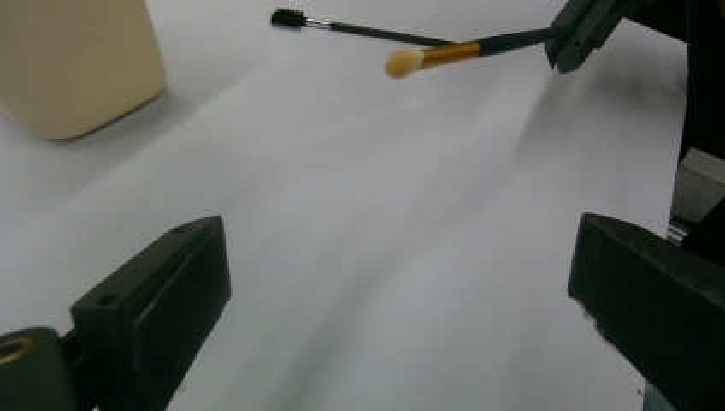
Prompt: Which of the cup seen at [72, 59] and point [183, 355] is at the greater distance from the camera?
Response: cup seen at [72, 59]

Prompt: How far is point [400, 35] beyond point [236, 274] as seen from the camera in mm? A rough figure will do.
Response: 139

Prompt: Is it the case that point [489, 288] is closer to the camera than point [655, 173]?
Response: Yes.

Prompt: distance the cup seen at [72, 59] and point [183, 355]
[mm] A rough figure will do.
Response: 179

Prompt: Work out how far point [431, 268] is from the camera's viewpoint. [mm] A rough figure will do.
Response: 197

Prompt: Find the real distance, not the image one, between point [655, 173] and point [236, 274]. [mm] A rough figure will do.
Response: 296

